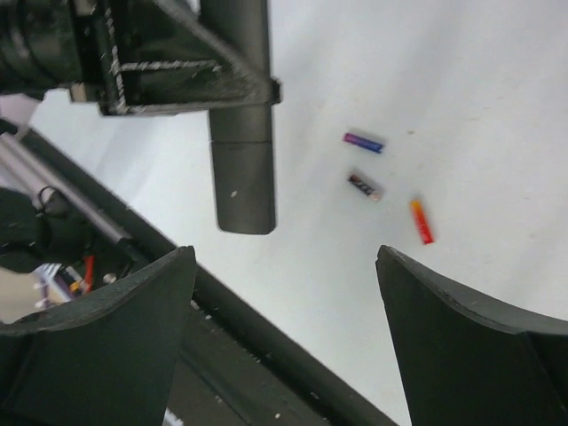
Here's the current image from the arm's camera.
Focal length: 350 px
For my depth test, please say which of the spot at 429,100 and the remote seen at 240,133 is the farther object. the spot at 429,100
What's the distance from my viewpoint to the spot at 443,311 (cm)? 8.7cm
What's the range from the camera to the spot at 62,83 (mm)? 216mm
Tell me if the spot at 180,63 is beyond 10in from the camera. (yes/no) no
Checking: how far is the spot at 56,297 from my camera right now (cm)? 50.4cm
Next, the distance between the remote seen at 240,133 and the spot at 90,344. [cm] 14.4cm
